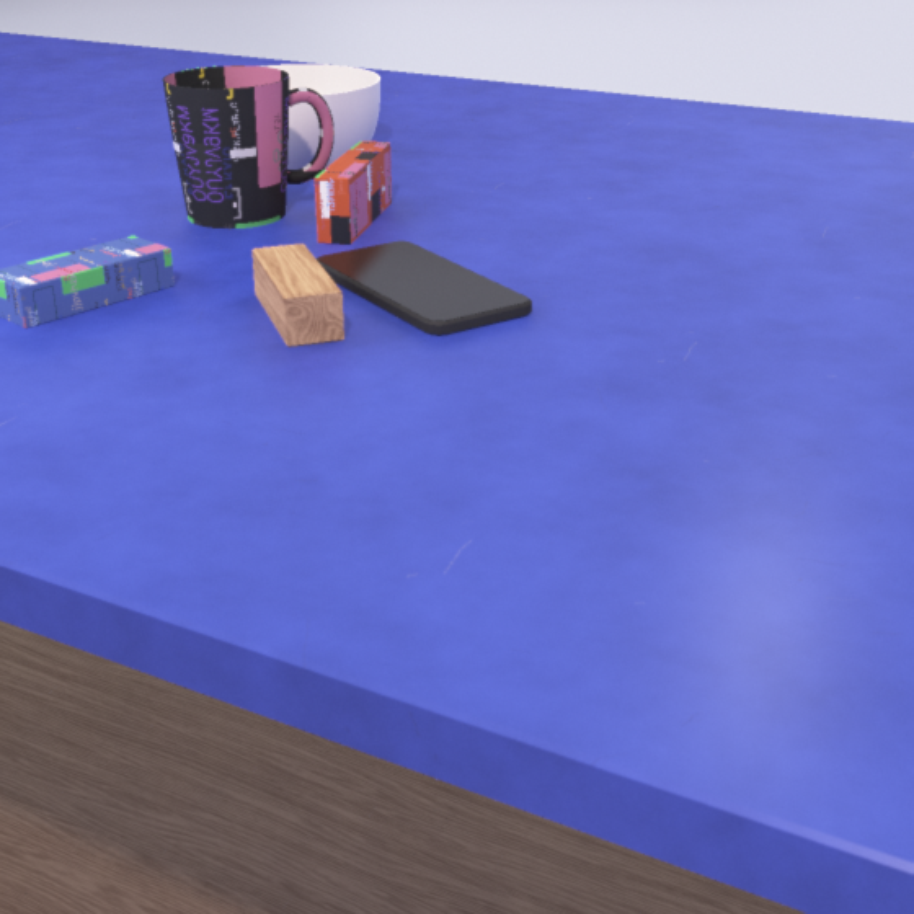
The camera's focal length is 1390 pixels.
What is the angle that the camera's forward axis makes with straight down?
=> 64°
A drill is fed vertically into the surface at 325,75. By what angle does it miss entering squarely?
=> 88°
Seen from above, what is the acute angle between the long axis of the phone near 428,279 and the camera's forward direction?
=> 33°
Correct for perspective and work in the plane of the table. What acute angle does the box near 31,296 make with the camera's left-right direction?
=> 46°
